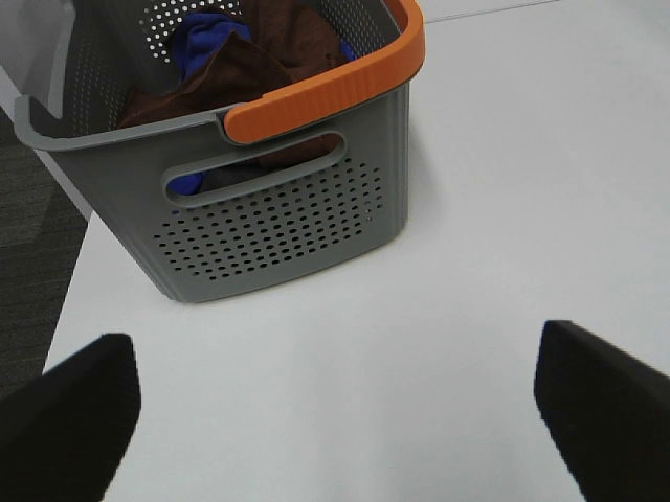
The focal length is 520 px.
At what distance from the camera does the grey basket seen at x=273, y=224 appear? [mm]
Answer: 380 millimetres
